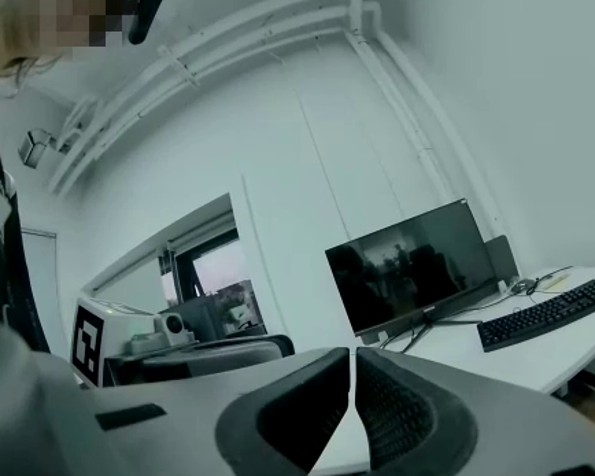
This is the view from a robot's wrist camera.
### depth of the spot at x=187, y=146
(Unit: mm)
1507 millimeters

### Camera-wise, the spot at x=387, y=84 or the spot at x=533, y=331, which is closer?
the spot at x=533, y=331

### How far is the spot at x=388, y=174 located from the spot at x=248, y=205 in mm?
810 millimeters

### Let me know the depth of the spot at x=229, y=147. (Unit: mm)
1370 millimeters

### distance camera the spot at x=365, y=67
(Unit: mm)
1192 millimeters

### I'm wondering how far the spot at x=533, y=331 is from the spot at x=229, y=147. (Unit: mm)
1748 millimeters

